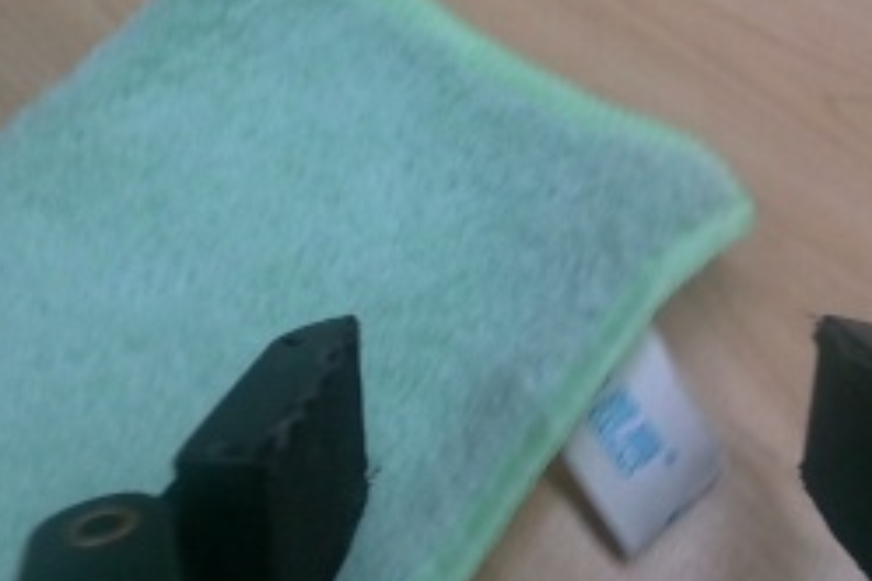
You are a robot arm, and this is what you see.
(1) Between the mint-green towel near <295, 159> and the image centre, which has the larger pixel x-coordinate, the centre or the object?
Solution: The centre.
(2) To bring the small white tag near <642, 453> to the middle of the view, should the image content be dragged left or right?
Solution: Left.
